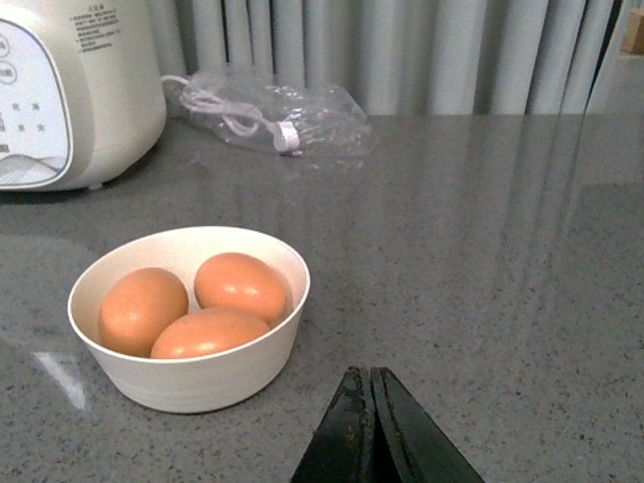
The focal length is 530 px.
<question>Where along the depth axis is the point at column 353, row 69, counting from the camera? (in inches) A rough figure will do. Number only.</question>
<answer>27</answer>
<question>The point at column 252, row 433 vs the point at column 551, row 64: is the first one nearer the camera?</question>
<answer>yes</answer>
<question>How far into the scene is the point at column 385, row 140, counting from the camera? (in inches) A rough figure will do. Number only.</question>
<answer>24</answer>
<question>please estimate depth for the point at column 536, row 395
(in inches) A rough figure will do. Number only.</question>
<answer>10</answer>
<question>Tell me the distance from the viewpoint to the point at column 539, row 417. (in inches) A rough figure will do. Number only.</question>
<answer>10</answer>
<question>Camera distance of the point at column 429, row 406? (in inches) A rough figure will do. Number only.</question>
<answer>10</answer>
